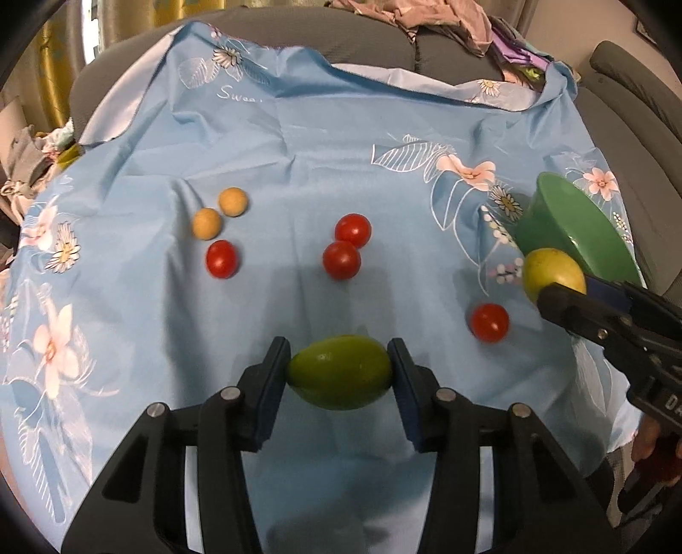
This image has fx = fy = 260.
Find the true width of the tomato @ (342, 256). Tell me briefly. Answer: Width-wise, the tomato @ (342, 256) comes in at 0.027 m.
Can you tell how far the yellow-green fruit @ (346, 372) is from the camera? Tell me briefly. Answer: From where the picture was taken, the yellow-green fruit @ (346, 372) is about 0.094 m away.
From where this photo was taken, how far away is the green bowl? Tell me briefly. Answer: Seen from the camera, the green bowl lies at a depth of 0.165 m.
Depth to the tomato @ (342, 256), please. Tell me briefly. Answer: In camera coordinates, the tomato @ (342, 256) has a depth of 0.185 m.
